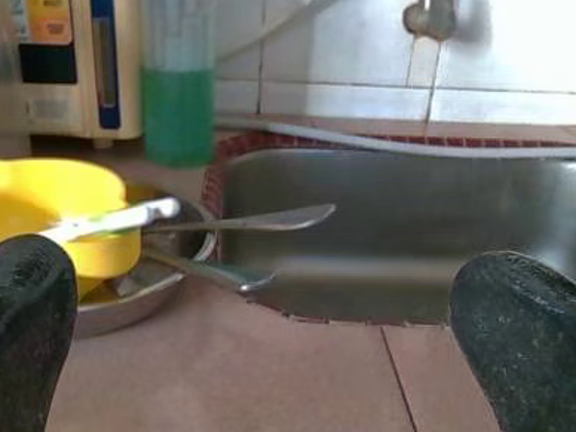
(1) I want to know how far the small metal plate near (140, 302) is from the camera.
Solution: 27.7 centimeters or so.
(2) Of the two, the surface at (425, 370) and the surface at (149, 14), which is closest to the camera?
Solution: The surface at (425, 370), I think.
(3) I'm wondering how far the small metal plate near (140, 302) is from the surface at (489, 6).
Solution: Looks like 53.0 centimeters.
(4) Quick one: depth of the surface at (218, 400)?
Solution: I'd say 24.6 centimeters.
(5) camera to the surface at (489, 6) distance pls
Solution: Estimated at 64.6 centimeters.
